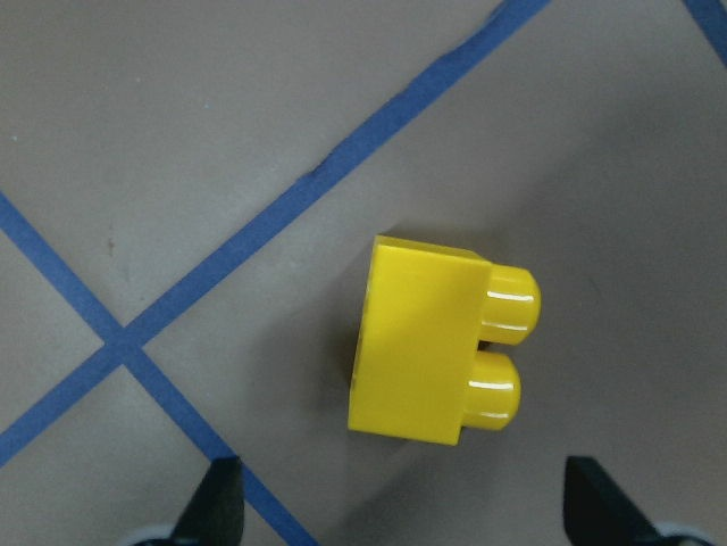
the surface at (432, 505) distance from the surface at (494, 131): 6 in
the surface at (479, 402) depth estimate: 7 in
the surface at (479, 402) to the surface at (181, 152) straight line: 6 in
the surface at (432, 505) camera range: 9 in
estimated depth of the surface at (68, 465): 9 in
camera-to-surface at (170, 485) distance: 9 in
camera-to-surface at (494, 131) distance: 8 in
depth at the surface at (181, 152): 8 in
